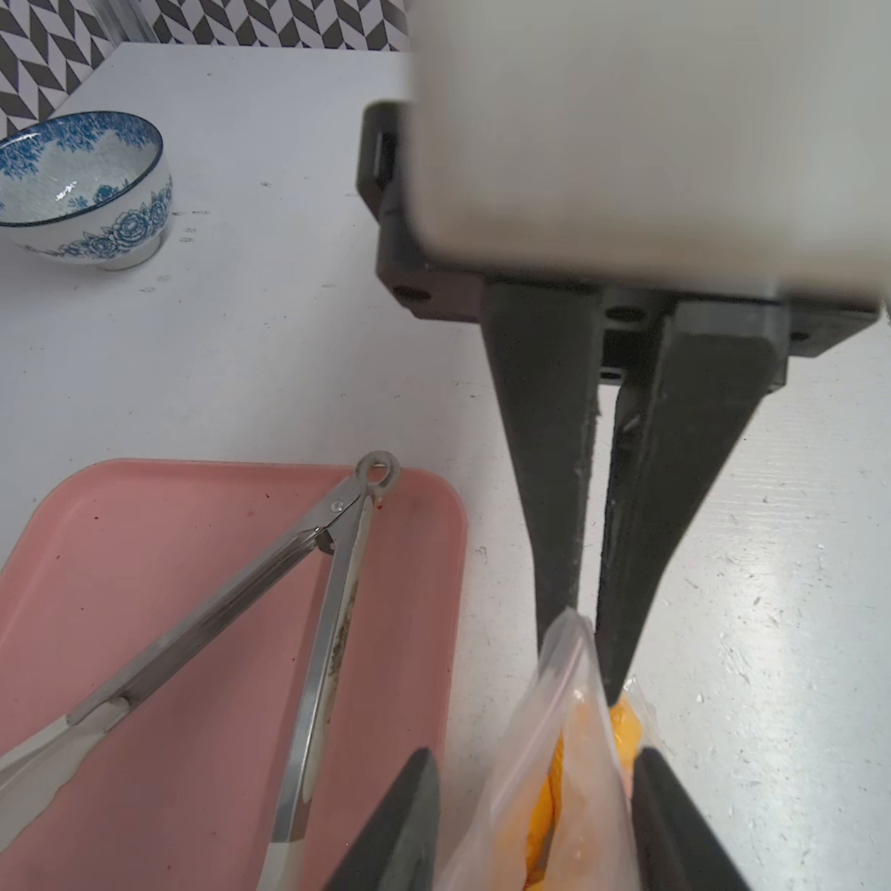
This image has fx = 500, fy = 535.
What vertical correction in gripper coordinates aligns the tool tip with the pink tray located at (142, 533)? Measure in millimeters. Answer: down 53 mm
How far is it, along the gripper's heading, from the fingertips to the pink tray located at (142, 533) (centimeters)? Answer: around 15.6 cm
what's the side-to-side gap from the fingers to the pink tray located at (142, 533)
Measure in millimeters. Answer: left 192 mm
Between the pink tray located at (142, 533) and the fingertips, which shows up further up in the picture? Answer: the pink tray located at (142, 533)
